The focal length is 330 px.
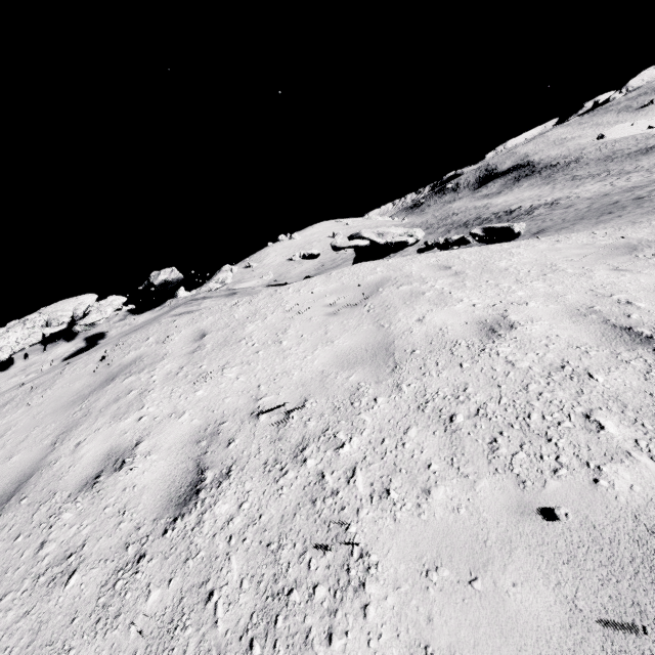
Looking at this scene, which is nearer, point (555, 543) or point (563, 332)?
point (555, 543)

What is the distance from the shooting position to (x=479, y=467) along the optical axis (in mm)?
2094

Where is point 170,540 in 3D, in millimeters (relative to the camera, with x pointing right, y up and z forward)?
(-1162, -1578, 2422)

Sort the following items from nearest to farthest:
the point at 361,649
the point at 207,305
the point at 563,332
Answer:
the point at 361,649
the point at 563,332
the point at 207,305

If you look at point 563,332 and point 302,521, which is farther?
point 563,332

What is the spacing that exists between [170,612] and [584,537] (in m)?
2.35

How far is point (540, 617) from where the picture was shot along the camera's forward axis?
56.2 inches

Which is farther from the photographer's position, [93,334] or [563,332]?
[93,334]

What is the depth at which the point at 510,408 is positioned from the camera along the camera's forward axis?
2.38 m

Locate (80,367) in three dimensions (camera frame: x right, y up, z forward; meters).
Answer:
(-4.32, -0.71, 5.73)

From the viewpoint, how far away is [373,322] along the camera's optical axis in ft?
13.7

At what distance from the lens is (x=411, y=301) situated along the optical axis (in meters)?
4.32

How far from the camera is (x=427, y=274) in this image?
17.2ft

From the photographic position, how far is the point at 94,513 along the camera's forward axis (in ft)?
9.18

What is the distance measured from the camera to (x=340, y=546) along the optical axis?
6.48ft

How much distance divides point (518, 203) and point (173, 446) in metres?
74.8

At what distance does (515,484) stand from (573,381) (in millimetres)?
1078

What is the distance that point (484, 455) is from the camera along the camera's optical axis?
2.15 m

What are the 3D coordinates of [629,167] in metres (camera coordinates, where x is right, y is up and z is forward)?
(54.71, 28.98, 59.25)

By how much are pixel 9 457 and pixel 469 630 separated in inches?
203

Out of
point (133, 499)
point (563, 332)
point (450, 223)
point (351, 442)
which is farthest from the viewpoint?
point (450, 223)

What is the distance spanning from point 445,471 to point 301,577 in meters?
1.08

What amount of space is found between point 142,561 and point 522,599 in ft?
7.89
